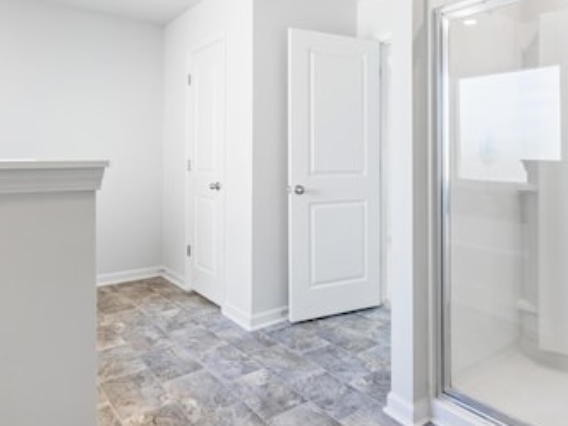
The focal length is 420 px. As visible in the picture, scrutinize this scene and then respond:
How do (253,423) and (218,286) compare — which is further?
(218,286)

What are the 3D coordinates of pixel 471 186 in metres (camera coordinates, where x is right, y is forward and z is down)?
(0.93, 2.03, -0.14)

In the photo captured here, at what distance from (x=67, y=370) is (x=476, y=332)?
1.81 meters

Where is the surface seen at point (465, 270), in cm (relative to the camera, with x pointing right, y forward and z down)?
(89, 205, 27)

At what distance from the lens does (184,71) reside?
3.80 m

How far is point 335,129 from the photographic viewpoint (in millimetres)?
3060

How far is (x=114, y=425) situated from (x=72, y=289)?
124cm

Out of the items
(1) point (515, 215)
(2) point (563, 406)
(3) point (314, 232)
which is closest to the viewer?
(2) point (563, 406)

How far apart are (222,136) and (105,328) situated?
1580 mm

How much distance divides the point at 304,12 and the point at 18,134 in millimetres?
2563

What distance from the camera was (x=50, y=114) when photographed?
3.72 meters

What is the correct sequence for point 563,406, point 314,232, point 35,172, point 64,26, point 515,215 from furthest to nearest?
point 64,26 → point 314,232 → point 515,215 → point 563,406 → point 35,172

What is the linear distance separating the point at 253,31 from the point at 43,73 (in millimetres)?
1998

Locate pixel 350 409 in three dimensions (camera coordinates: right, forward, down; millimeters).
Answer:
(326, 2094, 902)

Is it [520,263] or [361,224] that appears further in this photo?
[361,224]

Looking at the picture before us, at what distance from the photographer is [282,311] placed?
3.17 m

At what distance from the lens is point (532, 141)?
191cm

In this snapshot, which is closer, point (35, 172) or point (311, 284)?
point (35, 172)

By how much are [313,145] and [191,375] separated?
162 cm

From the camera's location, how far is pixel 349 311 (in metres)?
3.30

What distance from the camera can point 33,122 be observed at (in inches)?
144

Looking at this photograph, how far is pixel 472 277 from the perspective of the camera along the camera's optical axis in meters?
2.09

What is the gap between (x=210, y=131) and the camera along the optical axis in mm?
3466
